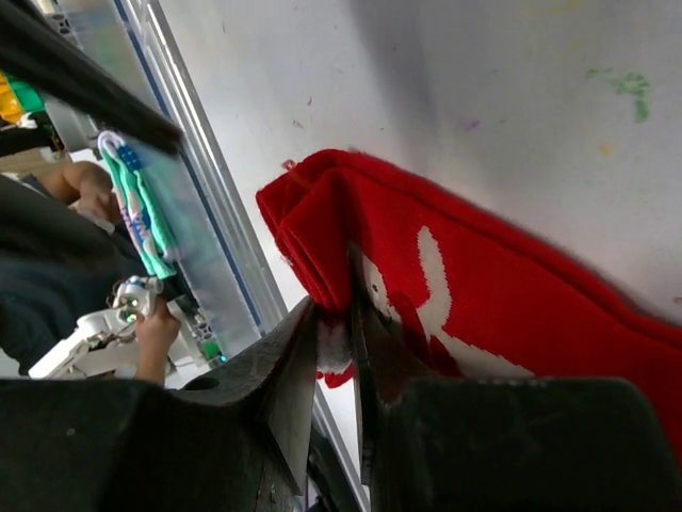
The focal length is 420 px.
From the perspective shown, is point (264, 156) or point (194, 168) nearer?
point (264, 156)

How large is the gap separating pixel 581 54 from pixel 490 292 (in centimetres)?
4.5

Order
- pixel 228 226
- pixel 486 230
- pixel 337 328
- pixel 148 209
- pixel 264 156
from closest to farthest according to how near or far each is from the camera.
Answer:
pixel 486 230
pixel 337 328
pixel 264 156
pixel 228 226
pixel 148 209

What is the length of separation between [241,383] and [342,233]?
0.196 ft

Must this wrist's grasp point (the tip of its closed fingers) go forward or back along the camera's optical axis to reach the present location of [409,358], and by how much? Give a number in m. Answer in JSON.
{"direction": "back", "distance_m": 0.060}

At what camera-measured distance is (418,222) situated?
0.325 ft

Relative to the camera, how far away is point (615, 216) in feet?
0.216

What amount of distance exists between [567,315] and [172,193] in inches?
18.17

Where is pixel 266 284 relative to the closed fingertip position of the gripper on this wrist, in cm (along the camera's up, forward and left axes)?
(-0.1, 12.4, 4.8)

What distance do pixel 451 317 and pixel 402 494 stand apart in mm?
67

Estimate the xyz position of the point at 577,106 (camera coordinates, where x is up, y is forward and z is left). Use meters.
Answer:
(0.023, 0.064, -0.035)

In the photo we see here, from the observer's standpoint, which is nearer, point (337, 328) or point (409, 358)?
point (409, 358)

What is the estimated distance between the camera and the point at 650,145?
58 mm

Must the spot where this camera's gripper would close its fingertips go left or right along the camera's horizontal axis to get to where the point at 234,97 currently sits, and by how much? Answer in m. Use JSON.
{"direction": "left", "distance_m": 0.046}

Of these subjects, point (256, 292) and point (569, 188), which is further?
point (256, 292)

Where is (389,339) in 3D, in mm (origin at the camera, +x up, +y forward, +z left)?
(-21, 102, -10)

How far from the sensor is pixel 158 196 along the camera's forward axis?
579 millimetres

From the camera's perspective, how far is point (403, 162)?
10.6cm

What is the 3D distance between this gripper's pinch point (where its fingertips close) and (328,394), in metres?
0.131

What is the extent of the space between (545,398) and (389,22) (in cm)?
8.4

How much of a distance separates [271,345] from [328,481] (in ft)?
0.890

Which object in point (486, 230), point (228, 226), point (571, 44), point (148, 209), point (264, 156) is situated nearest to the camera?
point (571, 44)

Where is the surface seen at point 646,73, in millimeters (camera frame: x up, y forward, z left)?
(24, 55, -39)

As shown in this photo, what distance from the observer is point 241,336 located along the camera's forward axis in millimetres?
447

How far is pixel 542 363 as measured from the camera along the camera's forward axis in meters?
0.081

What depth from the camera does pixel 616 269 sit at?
0.228 feet

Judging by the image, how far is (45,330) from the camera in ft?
3.738
